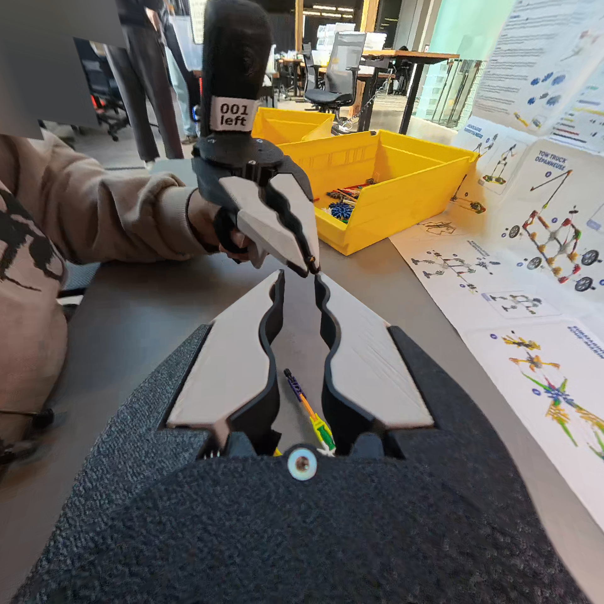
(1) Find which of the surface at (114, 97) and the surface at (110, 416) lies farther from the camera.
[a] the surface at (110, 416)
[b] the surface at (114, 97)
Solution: [b]
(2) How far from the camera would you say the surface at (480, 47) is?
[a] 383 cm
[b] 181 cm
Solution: [a]
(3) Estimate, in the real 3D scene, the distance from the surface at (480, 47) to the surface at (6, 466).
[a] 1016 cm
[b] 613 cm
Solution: [b]
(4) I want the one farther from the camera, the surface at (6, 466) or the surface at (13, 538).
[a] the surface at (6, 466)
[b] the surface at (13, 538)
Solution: [a]
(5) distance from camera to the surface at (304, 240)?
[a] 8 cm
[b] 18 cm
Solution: [b]
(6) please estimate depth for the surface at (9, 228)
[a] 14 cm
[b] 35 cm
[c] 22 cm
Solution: [c]
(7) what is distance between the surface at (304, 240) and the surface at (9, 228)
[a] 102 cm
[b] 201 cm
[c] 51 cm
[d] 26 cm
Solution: [d]
